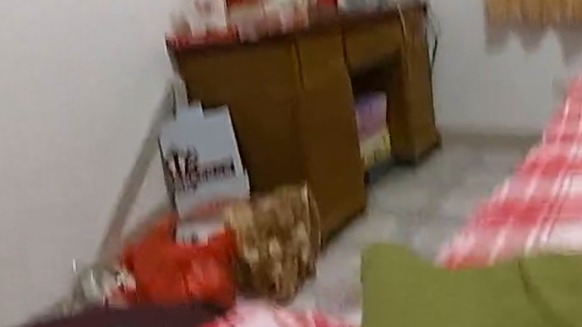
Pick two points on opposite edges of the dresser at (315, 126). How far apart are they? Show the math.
True span ≈ 74.1 cm
Edges: (297, 28), (336, 232)
Apparent span = √((336 − 297)² + (232 − 28)²) = 208 px
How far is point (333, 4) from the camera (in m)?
2.298
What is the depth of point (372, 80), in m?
2.337
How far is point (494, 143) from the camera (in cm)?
257.1
